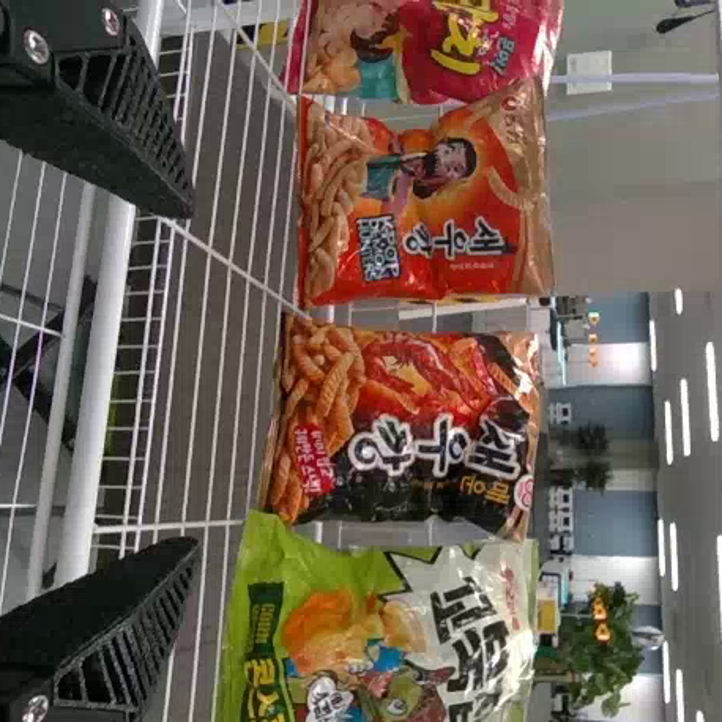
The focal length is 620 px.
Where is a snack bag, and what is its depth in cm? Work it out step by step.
Position in the image: (418, 213)
Edge pixels: (299, 198), (544, 187)
Size in pixels = sqrt((544 - 299)**2 + (198 - 187)**2) = 245 px
True size ~ 19.1 cm
Depth = focal length * true size / size in pixels = 620 * 19.1 / 245 = 48.3 cm
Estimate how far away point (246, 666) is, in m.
0.381
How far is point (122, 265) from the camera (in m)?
0.302
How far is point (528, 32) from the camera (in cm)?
50.0
